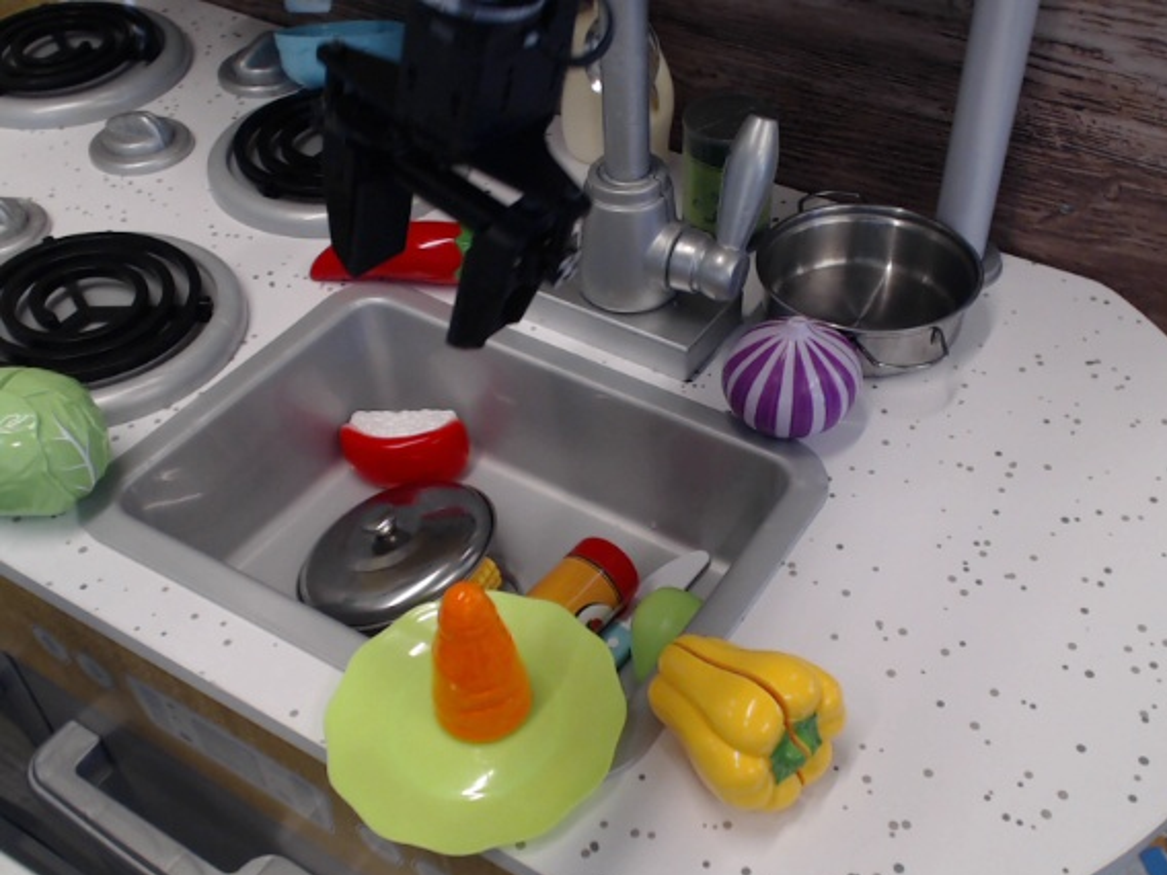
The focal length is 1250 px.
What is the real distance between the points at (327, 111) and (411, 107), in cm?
4.4
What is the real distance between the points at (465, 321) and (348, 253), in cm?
5.0
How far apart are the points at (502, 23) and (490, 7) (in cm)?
0.5
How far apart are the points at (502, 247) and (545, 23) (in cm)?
6.4
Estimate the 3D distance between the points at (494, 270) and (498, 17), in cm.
7.4
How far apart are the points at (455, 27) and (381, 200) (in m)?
0.083
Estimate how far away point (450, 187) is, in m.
0.382
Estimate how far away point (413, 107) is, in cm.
36.2
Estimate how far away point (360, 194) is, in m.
0.396
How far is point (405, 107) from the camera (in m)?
0.364
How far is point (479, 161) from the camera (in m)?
0.363
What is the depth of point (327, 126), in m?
0.383
